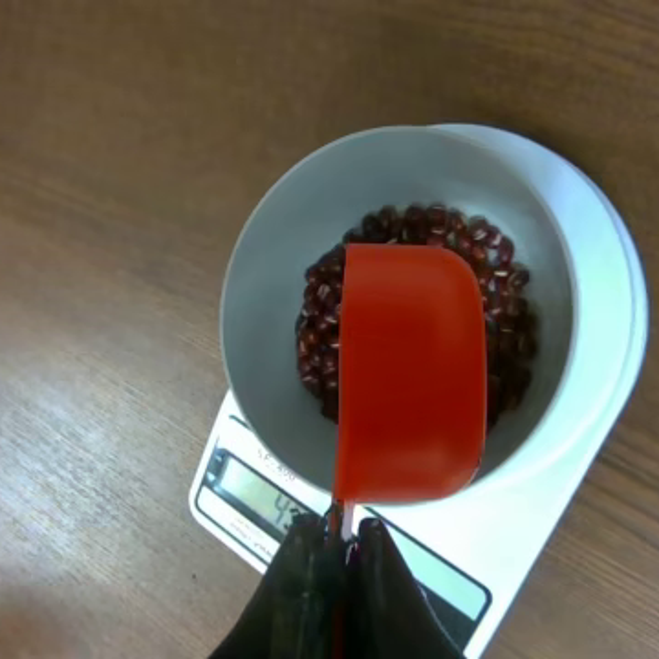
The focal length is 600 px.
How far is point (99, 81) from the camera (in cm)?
36.3
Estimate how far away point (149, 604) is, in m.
0.32
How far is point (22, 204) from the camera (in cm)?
38.4
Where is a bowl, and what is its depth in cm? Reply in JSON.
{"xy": [399, 165], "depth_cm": 20.7}
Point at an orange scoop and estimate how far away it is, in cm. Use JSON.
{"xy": [412, 421], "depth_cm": 9.4}
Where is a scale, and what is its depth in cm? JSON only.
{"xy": [469, 537], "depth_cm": 23.3}
